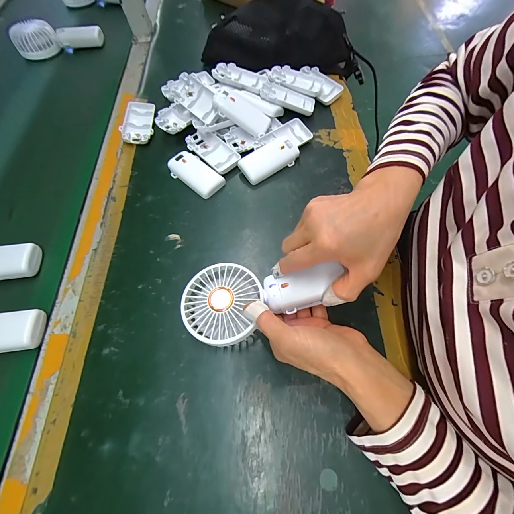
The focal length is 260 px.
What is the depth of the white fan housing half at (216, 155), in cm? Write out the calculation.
Edges: (189, 135), (232, 169)
Physical size ≈ 8.6 cm
Size in the image = √((232 - 189)² + (169 - 135)²) = 55 px
Depth = focal length × physical size / size in the image = 260 × 8.6 / 55 = 40.7 cm
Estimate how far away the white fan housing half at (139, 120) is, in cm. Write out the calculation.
Edges: (137, 101), (137, 145)
Physical size ≈ 7.5 cm
Size in the image = 145 - 101 = 44 px
Depth = focal length × physical size / size in the image = 260 × 7.5 / 44 = 44.3 cm
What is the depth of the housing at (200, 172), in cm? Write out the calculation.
Edges: (172, 157), (217, 191)
Physical size ≈ 8.5 cm
Size in the image = √((217 - 172)² + (191 - 157)²) = 56 px
Depth = focal length × physical size / size in the image = 260 × 8.5 / 56 = 39.5 cm
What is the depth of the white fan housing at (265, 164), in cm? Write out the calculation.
Edges: (244, 175), (296, 146)
Physical size ≈ 9.1 cm
Size in the image = √((296 - 244)² + (175 - 146)²) = 60 px
Depth = focal length × physical size / size in the image = 260 × 9.1 / 60 = 39.4 cm
